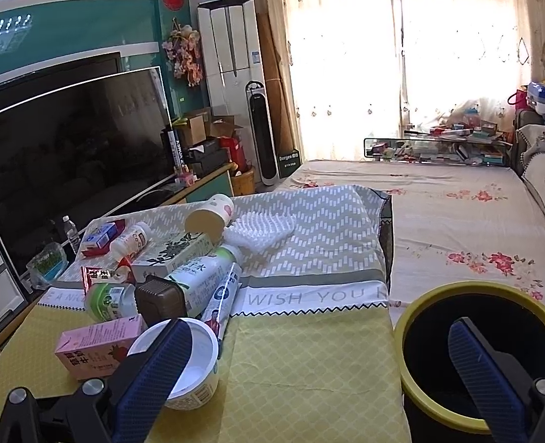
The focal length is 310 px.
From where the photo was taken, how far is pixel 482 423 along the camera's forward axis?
194mm

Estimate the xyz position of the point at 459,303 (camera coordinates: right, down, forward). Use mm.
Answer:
(259, 115, 367)

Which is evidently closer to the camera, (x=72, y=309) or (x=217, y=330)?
(x=217, y=330)

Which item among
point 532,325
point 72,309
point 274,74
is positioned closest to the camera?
point 532,325

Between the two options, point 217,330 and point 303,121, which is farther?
point 303,121

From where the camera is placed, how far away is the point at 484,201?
4.993 ft

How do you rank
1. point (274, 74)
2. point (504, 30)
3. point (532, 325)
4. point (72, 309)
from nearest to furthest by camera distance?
point (532, 325)
point (72, 309)
point (504, 30)
point (274, 74)

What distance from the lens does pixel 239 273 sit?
0.388m

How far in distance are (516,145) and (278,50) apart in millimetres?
2320

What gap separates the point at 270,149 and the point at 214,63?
3.108 feet

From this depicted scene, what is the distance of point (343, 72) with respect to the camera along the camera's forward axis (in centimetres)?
258.5

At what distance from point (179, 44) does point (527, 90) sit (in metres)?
2.842

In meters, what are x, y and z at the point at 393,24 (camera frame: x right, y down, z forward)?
(0.975, -1.747, 2.171)

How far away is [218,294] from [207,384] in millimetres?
131

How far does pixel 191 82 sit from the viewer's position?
2422mm

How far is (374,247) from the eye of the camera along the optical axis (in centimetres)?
42.0

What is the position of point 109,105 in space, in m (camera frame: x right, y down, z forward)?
(-1.074, -0.743, 1.710)

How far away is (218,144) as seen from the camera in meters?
2.442

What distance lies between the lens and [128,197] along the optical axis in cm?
193.6

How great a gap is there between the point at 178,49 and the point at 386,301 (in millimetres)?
2633

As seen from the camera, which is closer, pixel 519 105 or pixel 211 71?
pixel 519 105

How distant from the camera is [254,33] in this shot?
2403 mm

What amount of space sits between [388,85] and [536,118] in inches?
52.69
